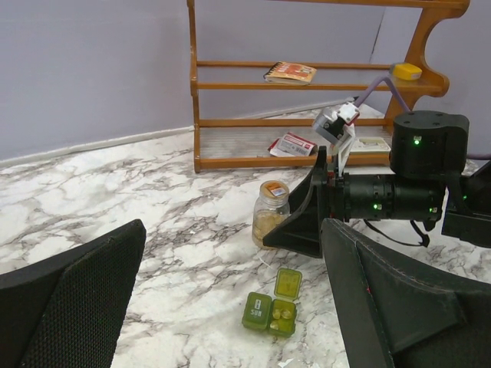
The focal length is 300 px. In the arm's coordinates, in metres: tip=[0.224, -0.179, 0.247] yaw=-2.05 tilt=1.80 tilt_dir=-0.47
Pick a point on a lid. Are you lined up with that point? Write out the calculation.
Lid: pixel (288, 279)
Where the gripper would land if lowered straight down: below the image
Offset right in the image ≈ 0.064 m
Offset up in the image ≈ 0.107 m
Image right, in the arm's axes = (cos(yaw), sin(yaw)) = (cos(-2.05), sin(-2.05)) = (-0.461, -0.887)
Image up, in the arm's axes = (-sin(yaw), cos(yaw)) = (0.887, -0.461)
Move = offset right * image right + offset up * image up = 0.064 * (-0.461, -0.887) + 0.107 * (0.887, -0.461) = (0.065, -0.106) m
New position = tip + move = (0.224, -0.179) + (0.065, -0.106) = (0.289, -0.285) m
Distance to move = sqrt(0.065^2 + (-0.106)^2) = 0.124 m
Lined up (within 0.02 m)? 0.124 >= 0.02, so no
